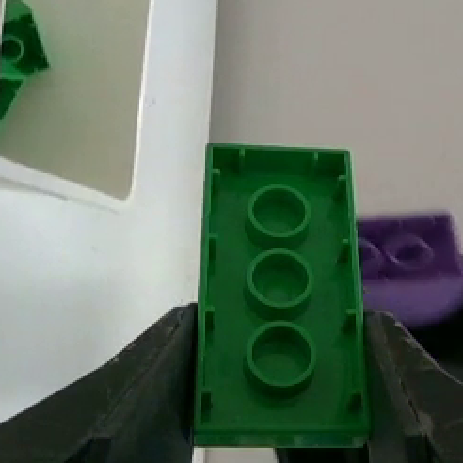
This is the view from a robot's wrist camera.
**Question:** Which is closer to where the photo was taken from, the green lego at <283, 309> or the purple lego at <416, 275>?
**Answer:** green lego

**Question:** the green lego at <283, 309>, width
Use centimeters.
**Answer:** 3.1

